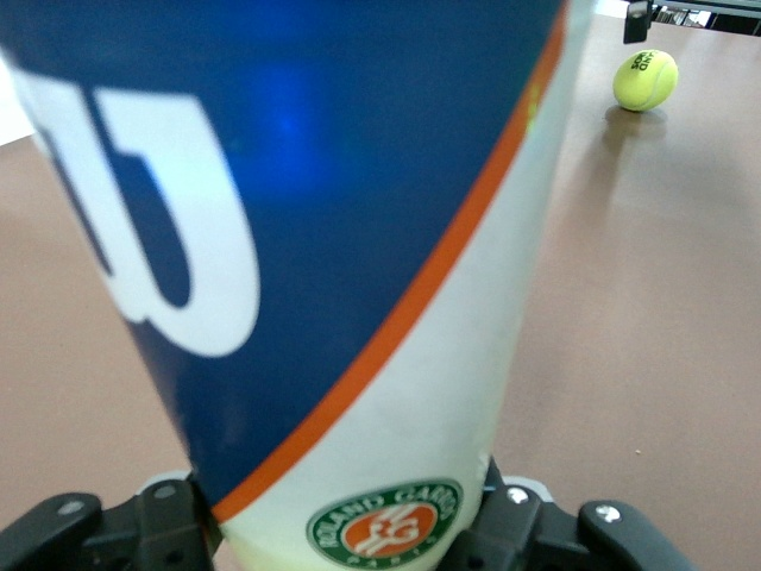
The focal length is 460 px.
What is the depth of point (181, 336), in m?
0.06
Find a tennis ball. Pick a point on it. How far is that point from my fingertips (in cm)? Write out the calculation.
Where the fingertips would meet: at (355, 464), depth ≈ 16.4 cm
Tennis ball: at (646, 77), depth ≈ 54.6 cm
Forward = object depth - fingertip depth = 54.6 - 16.4 = 38.2 cm
Right of the fingertips ≈ 32.4 cm
Down from the fingertips ≈ -31.7 cm
Straight-line distance = sqrt(forward^2 + right^2 + down^2) = sqrt(38.2^2 + 32.4^2 + (-31.7)^2) = 59.3 cm
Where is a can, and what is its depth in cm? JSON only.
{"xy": [307, 183], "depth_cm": 5.1}
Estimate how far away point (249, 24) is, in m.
0.04
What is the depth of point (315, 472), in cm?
7.5
